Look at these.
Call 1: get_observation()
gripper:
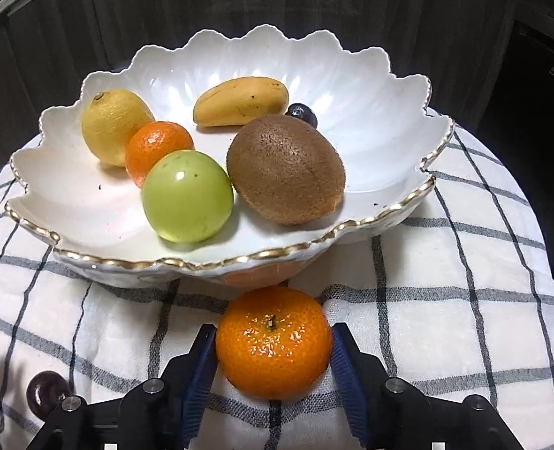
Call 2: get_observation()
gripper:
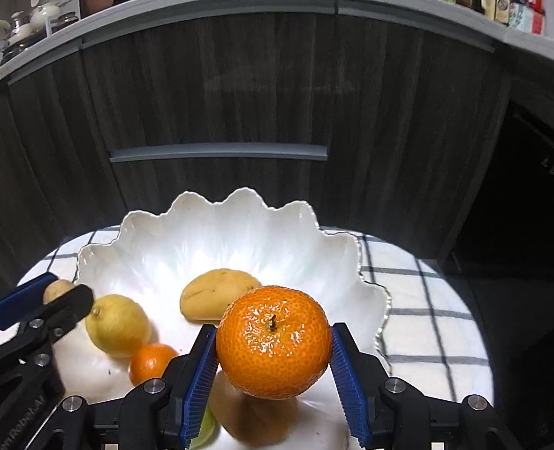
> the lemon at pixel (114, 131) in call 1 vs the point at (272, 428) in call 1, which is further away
lemon at pixel (114, 131) in call 1
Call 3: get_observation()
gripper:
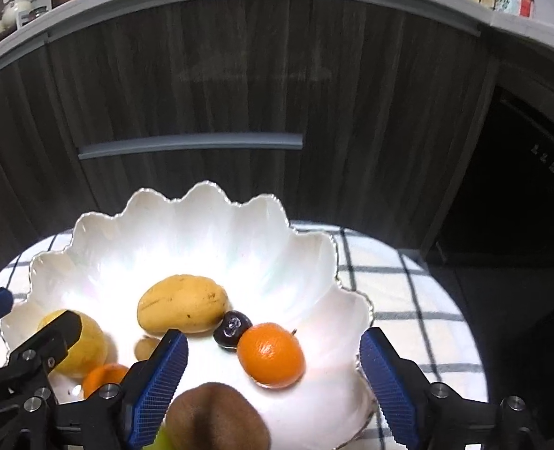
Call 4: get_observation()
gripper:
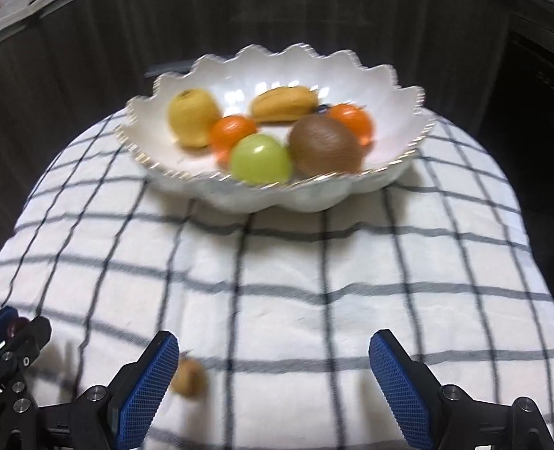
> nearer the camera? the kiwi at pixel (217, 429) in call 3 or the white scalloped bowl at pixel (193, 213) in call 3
kiwi
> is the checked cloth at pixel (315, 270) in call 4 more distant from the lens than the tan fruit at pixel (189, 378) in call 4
Yes
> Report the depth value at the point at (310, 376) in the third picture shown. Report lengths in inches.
7.1
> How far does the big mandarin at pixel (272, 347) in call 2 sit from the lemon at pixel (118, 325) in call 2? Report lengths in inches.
6.3
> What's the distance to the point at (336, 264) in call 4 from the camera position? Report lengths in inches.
7.8
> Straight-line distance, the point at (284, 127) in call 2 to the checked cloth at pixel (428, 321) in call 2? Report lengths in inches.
20.2
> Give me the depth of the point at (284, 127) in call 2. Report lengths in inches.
24.9
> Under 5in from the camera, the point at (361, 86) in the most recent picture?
No
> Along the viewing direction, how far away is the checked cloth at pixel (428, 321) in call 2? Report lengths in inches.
10.0
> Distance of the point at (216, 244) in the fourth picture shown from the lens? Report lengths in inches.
8.4
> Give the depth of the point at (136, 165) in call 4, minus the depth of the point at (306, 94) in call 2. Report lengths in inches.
-11.3
